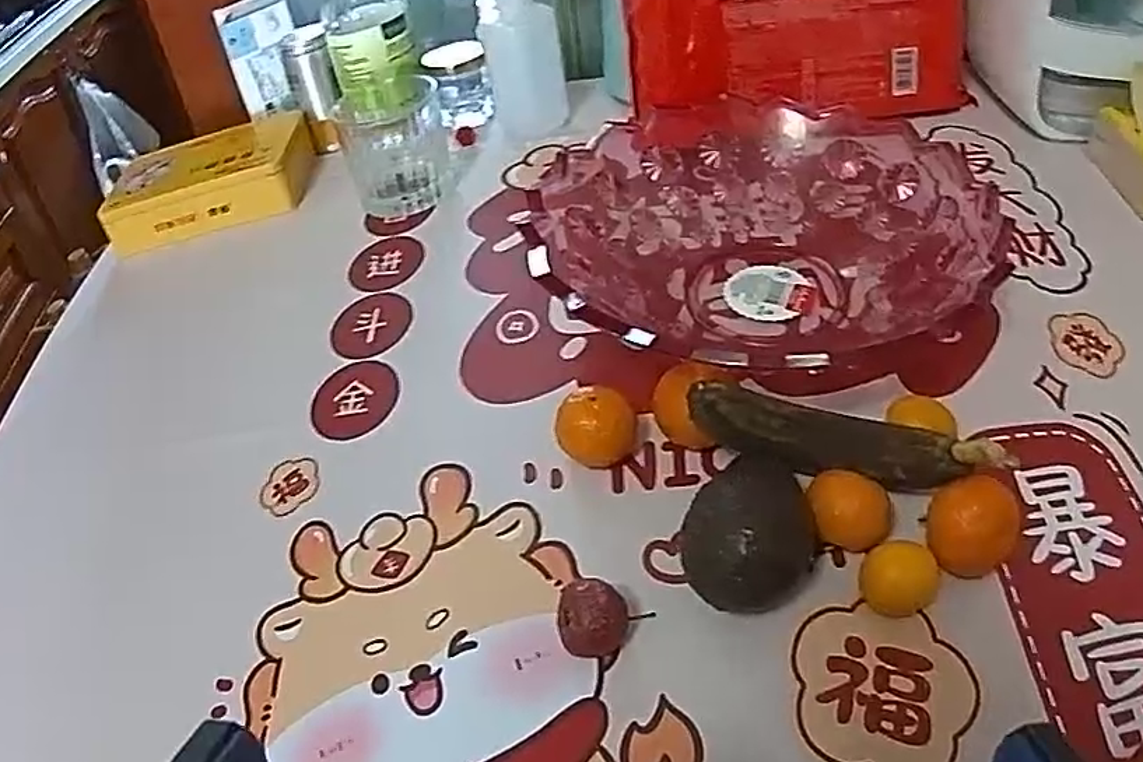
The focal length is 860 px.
Should a rope on the dark banana be pulled leftwards to centre it in the frame?

Yes

Would the dark banana appear on the left or right if this photo were shown unmirrored?

Right

If this photo were rotated 360 degrees, which side would the yellow tin at (210, 186) be on, right or left?

Left

If y grows downward from the top of the photo, does the dark banana have a smaller y than the small dark red fruit at (591, 615)?

Yes

